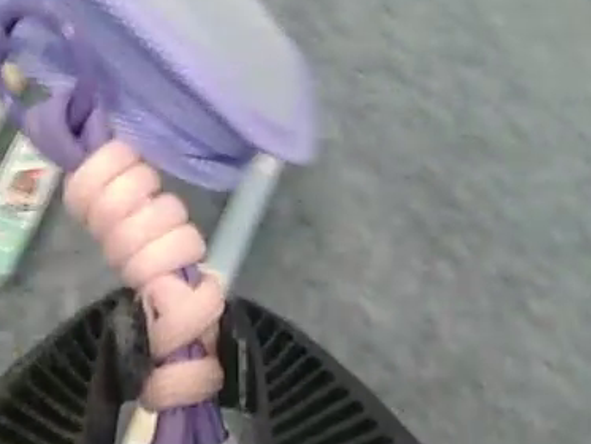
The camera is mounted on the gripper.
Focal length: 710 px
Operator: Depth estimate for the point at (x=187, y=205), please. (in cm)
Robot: 27.9
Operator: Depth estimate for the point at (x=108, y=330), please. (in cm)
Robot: 10.9
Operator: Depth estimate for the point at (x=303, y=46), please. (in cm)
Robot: 34.2
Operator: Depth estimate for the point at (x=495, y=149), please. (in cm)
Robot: 38.1
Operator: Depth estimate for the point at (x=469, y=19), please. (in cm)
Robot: 41.1
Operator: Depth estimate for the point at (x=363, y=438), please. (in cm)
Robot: 9.3
